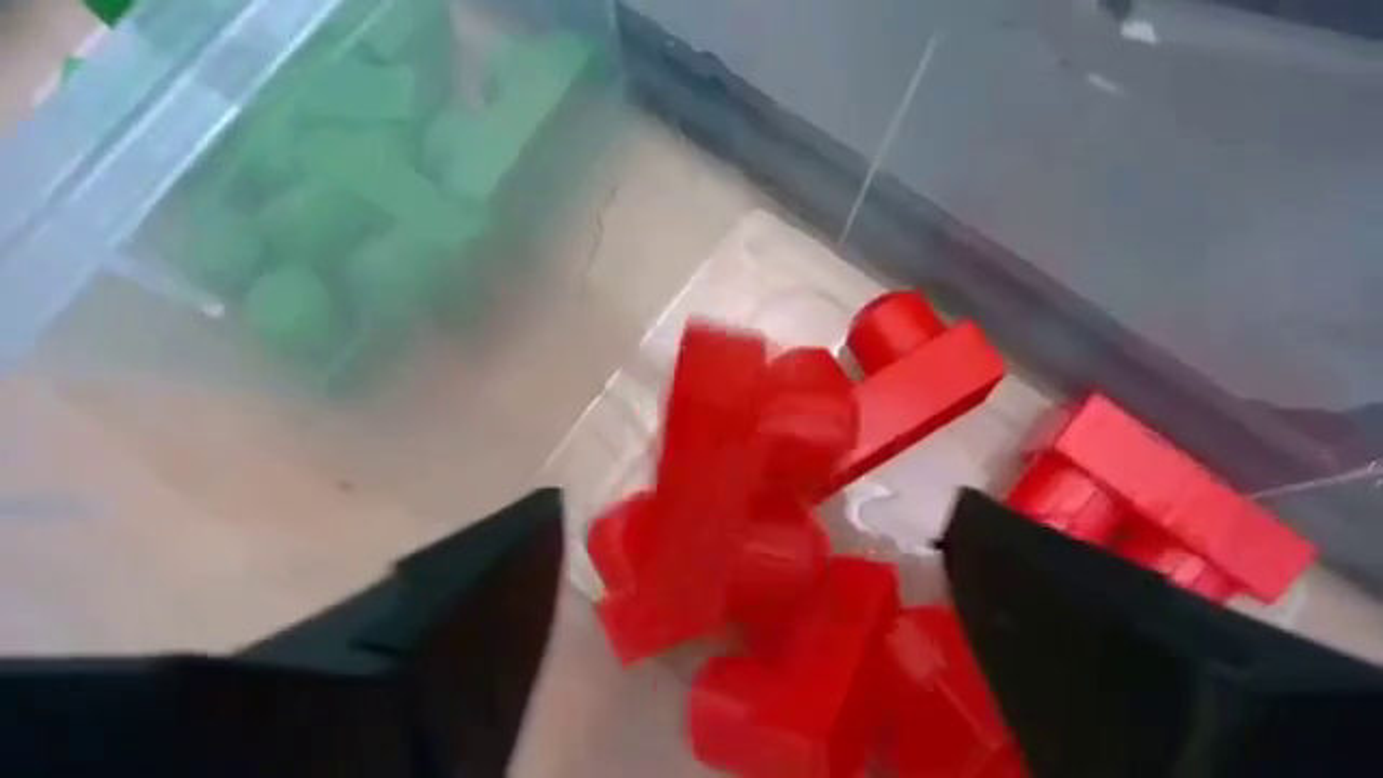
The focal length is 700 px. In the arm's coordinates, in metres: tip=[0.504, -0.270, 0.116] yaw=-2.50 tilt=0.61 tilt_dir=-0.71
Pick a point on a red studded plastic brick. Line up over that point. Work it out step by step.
Red studded plastic brick: at (724, 487)
Spot straight below the gripper: (765, 516)
Error right in the picture: about -0.006 m
Error up in the picture: about 0.005 m
Picture right, in the arm's axes = (cos(yaw), sin(yaw)) = (cos(-2.50), sin(-2.50)) = (-0.801, -0.598)
Picture up, in the arm's axes = (-sin(yaw), cos(yaw)) = (0.598, -0.801)
Move = error right * picture right + error up * picture up = -0.006 * (-0.801, -0.598) + 0.005 * (0.598, -0.801) = (0.008, 0.000) m
Goal = tip + move = (0.504, -0.270) + (0.008, 0.000) = (0.512, -0.270) m
Distance to move = sqrt(0.008^2 + 0.000^2) = 0.008 m
Lined up to begin with (within 0.02 m)? 0.008 < 0.02, so yes
